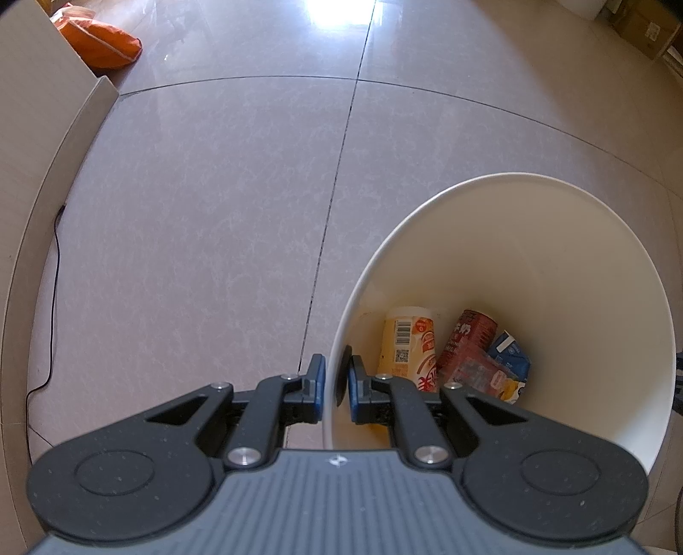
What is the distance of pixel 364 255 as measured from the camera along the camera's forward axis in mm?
417

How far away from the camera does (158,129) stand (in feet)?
1.580

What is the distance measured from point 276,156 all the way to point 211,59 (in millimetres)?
348

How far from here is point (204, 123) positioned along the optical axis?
0.476 m

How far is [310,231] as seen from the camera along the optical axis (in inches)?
16.78

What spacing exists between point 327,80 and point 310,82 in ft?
0.098

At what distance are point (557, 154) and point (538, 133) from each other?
51mm

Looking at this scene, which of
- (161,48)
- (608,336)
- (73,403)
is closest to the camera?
(608,336)

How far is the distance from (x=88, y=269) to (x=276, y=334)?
1.196ft

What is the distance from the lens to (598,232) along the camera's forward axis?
0.151m

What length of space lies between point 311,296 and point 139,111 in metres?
0.544

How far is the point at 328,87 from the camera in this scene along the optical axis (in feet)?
1.578

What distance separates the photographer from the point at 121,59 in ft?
1.645

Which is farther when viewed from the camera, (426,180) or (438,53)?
(438,53)

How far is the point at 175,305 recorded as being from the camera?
0.411 m

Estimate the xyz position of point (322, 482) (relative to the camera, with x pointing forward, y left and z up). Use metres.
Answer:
(0.057, 0.003, -0.039)

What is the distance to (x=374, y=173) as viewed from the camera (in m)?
0.441

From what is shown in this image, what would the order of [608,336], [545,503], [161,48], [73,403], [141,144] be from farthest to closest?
[161,48], [141,144], [73,403], [608,336], [545,503]

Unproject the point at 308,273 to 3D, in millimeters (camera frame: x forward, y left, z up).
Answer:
(414, 40, 19)

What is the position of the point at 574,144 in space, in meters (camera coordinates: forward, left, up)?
(0.452, -0.453, 0.280)

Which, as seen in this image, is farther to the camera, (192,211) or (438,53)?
(438,53)

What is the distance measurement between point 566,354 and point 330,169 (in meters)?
0.382

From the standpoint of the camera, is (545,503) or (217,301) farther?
(217,301)
